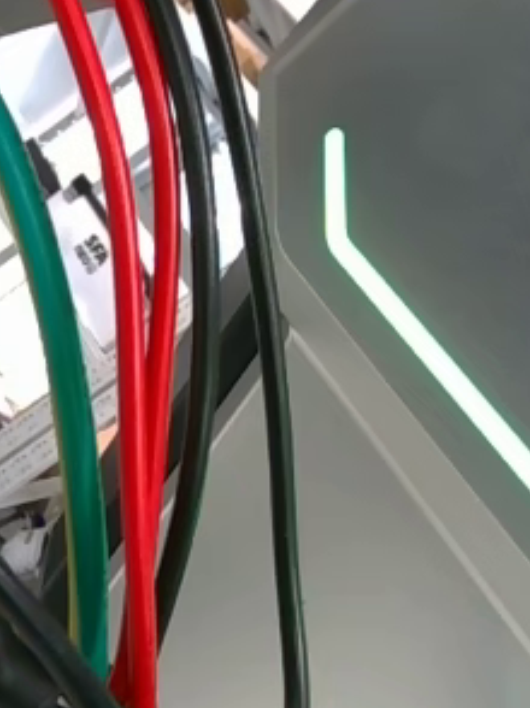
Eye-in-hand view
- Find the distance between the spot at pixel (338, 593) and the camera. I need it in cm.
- The camera is 17.6 cm from the spot at pixel (338, 593).
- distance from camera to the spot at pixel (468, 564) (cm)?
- It's 16.2 cm away.
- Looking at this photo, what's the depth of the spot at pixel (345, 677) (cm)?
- Somewhere near 17.1 cm.
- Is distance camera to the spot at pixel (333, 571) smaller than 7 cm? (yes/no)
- No.
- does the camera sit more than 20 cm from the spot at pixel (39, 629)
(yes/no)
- No.
